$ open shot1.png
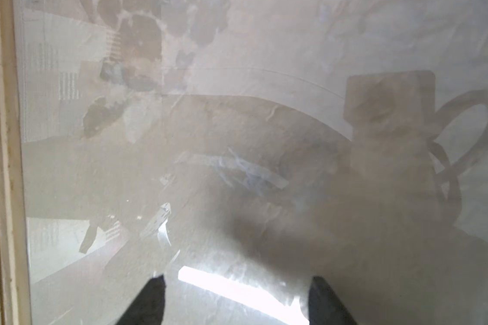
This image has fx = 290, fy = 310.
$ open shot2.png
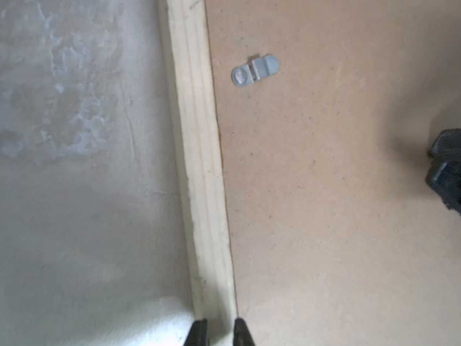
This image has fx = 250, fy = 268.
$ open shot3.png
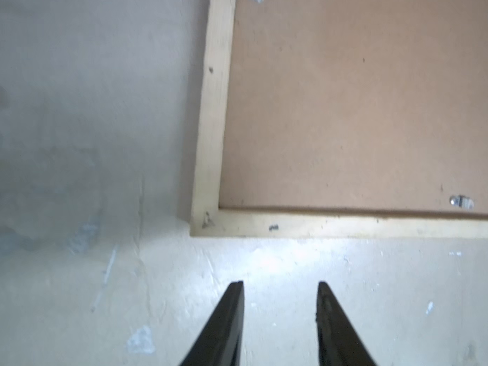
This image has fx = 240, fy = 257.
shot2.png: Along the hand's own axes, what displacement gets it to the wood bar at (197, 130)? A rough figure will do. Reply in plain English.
To land the fingertips on the wood bar at (197, 130), translate the gripper 0.01 m to the left, 0.06 m up and 0.04 m forward.
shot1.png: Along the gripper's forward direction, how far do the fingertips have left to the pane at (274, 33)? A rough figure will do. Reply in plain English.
The approach depth from the fingertips to the pane at (274, 33) is about 0.04 m.
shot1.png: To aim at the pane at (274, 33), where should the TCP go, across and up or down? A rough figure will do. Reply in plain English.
The end effector points straight at the pane at (274, 33) after shifting 0.01 m to the right and 0.07 m up.
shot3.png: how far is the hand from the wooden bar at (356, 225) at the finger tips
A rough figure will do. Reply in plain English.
The wooden bar at (356, 225) lies roughly 0.10 m from the fingertips.
